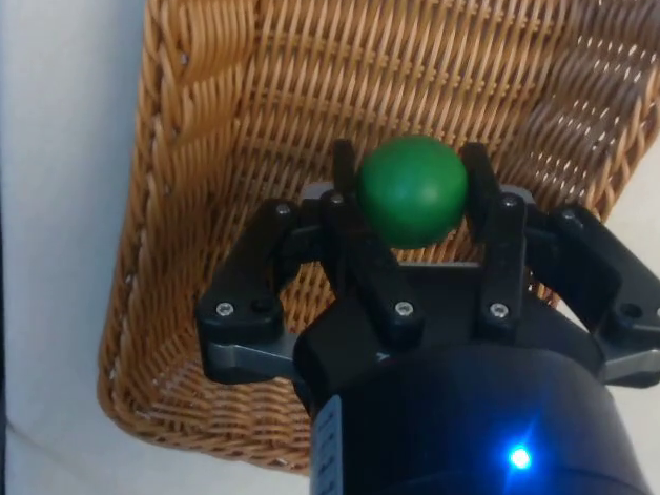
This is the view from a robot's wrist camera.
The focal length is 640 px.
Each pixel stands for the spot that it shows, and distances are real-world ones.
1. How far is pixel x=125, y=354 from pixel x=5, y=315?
Approximately 11.2 cm
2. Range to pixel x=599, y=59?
Approximately 25.8 cm
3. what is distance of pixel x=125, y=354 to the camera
Approximately 29.8 cm
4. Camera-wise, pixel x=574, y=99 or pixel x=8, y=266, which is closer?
Pixel x=574, y=99
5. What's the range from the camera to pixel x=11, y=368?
Approximately 38.5 cm
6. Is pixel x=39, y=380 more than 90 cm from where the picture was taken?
No
